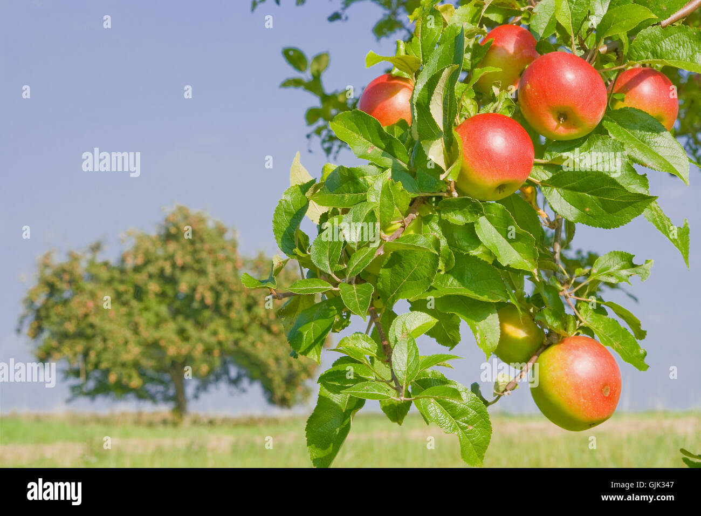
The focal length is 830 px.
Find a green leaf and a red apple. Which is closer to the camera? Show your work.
Green leaf: pixel (593, 198), depth ≈ 61.1 cm
Red apple: pixel (577, 383), depth ≈ 67.7 cm
Compare the depths: 61.1 < 67.7
Answer: green leaf
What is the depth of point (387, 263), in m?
0.576
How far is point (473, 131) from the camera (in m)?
0.587
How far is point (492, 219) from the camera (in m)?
0.592
